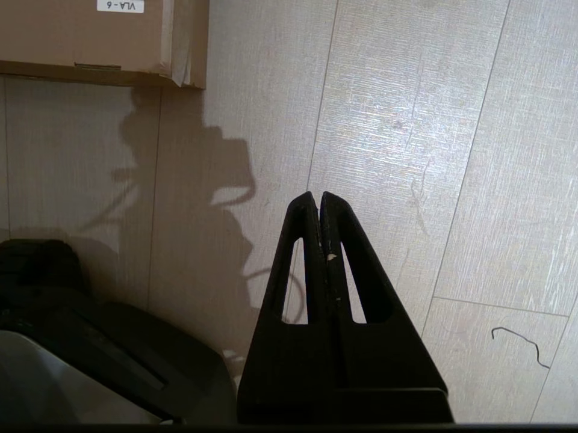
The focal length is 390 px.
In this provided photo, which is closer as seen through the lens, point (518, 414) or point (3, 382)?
point (3, 382)

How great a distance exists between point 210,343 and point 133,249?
176mm

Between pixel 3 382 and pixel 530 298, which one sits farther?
pixel 530 298

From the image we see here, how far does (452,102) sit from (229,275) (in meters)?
0.365

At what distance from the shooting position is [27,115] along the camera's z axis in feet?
1.607

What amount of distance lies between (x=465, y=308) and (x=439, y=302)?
39mm

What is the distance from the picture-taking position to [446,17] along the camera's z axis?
17.68 inches

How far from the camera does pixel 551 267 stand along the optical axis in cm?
52.5

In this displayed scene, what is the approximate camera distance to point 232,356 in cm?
57.3

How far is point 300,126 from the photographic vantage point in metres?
0.486

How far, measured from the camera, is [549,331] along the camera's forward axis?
549 mm

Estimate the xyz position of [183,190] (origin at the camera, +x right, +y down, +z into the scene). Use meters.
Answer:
(-0.139, -0.034, 0.511)

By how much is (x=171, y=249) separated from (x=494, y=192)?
1.419 feet

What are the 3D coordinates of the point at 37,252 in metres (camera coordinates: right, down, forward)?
(-0.296, 0.043, 0.451)

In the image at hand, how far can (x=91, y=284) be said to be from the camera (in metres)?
0.548

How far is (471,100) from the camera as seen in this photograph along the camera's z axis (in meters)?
0.472

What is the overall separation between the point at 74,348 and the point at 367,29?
1.467 ft

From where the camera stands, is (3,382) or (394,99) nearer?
(3,382)

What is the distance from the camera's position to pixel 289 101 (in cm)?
47.9

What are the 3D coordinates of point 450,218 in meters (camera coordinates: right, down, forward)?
(0.211, 0.002, 0.511)

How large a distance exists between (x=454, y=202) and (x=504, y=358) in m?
0.251
